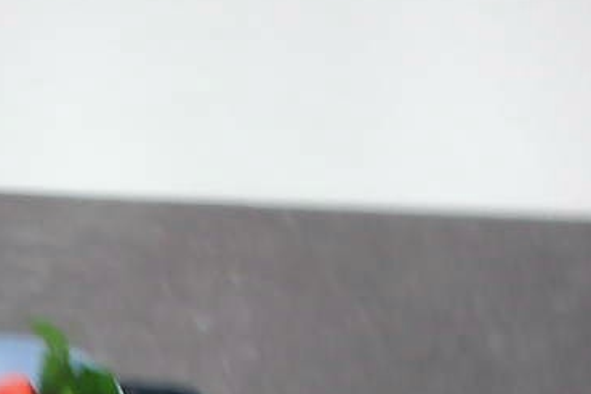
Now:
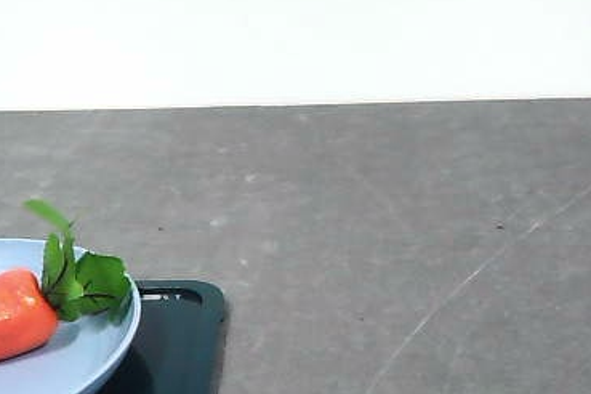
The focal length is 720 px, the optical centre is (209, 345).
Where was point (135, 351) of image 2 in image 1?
out of view
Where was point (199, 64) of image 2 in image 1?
[192, 162]
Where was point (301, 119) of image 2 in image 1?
[285, 219]
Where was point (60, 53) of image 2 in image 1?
[61, 143]
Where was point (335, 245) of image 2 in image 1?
[311, 355]
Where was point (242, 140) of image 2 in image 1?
[229, 237]
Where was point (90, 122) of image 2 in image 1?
[86, 209]
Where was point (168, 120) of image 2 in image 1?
[160, 212]
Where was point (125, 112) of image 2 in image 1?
[120, 201]
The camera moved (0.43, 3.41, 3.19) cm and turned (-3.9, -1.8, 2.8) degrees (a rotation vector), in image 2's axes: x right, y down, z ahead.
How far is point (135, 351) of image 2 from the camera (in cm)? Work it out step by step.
Same point in image 1: out of view, so can't triangulate
Depth ≈ 37.4 cm
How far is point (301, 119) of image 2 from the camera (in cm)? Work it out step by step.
Same point in image 1: (285, 219)
Lens distortion: small
With the camera's turn undone = (285, 219) rotated by (3.9, 1.8, -2.8) degrees = (302, 163)
Shift in y = 163 - 119 = 44 px
Pixels from centre = 163 - 345 = -182 px
Depth = (focal length * move down - pixels from centre * move ahead) / shift = (720 * 3.41 - (-182) * 3.19) / 44 = (2455.2 - (-580.58)) / 44 = 3035.78 / 44 = 69.0 cm
